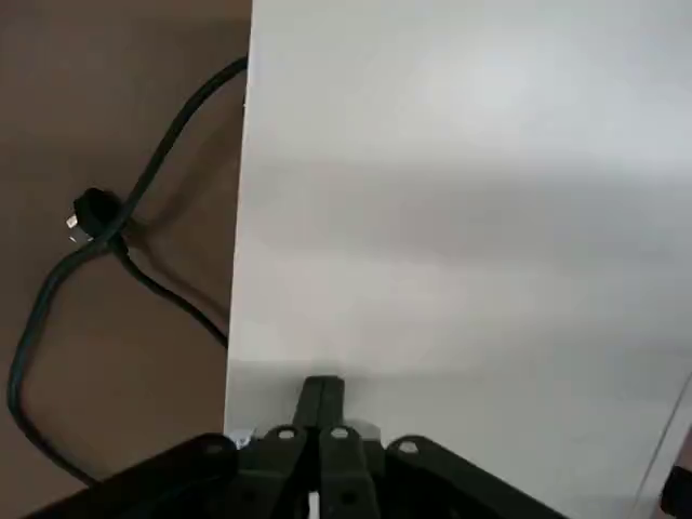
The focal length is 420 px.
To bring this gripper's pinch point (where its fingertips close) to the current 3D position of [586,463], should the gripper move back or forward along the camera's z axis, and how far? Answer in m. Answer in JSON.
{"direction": "forward", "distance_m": 0.026}

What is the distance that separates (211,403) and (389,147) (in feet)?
1.108

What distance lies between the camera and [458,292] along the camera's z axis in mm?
147

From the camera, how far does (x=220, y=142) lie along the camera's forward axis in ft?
1.060

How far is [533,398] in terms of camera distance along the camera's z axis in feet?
0.544

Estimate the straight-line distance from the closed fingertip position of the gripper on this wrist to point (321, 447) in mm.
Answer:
52

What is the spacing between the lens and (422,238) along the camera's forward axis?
14.0 cm

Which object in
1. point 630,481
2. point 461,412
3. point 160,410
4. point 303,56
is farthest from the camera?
point 160,410

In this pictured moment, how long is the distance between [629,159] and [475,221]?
56 millimetres

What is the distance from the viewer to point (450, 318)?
150 mm

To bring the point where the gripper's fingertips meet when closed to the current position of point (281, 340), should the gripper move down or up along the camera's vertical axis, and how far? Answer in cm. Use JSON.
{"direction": "up", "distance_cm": 2.5}

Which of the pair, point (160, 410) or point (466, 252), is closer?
point (466, 252)

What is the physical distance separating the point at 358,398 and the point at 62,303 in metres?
0.313

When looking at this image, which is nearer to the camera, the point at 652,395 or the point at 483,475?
the point at 483,475

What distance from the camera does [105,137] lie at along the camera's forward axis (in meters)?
0.314

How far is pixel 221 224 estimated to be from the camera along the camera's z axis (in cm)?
34.2

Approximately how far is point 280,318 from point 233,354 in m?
0.022

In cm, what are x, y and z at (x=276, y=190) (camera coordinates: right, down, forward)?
(-2.2, -2.3, 13.1)

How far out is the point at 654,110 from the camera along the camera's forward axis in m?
0.135

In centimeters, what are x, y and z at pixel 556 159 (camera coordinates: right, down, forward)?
(6.8, -3.5, 13.6)

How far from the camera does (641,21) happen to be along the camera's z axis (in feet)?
0.414

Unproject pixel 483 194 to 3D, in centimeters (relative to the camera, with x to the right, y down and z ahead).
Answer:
(4.4, -2.3, 13.7)

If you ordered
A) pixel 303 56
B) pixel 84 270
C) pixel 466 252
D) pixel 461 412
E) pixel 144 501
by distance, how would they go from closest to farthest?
pixel 144 501
pixel 303 56
pixel 466 252
pixel 461 412
pixel 84 270

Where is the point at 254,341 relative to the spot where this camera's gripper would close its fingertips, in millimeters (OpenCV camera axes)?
(-24, -24, -10)

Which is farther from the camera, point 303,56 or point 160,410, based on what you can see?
point 160,410

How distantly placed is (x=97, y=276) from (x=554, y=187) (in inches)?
13.65

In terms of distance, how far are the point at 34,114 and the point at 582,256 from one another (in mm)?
368
